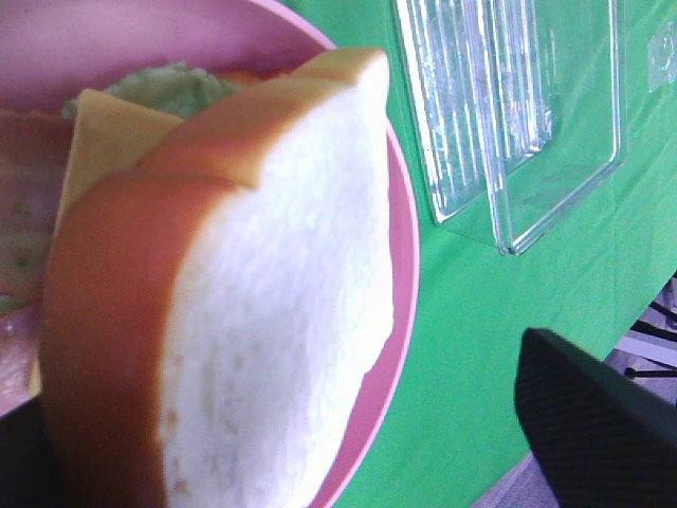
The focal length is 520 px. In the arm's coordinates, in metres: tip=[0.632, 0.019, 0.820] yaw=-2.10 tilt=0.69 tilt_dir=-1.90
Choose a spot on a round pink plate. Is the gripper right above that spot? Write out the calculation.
Round pink plate: pixel (65, 47)
Where the gripper would land: (175, 271)
Offset right in the picture ≈ -0.032 m
Offset up in the picture ≈ 0.073 m
Picture right, in the arm's axes = (cos(yaw), sin(yaw)) = (cos(-2.10), sin(-2.10)) = (-0.505, -0.863)
Picture up, in the arm's axes = (-sin(yaw), cos(yaw)) = (0.863, -0.505)
Move = offset right * picture right + offset up * picture up = -0.032 * (-0.505, -0.863) + 0.073 * (0.863, -0.505) = (0.079, -0.009) m
Target = tip + move = (0.632, 0.019) + (0.079, -0.009) = (0.711, 0.010) m
Distance to move = sqrt(0.079^2 + (-0.009)^2) = 0.080 m
Lined up (within 0.02 m)? 0.080 >= 0.02, so no
